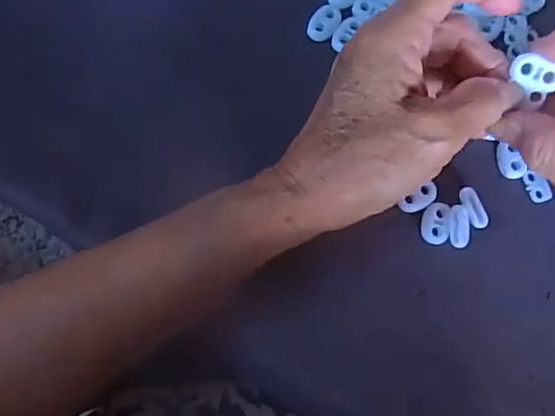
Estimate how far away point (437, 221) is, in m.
0.290
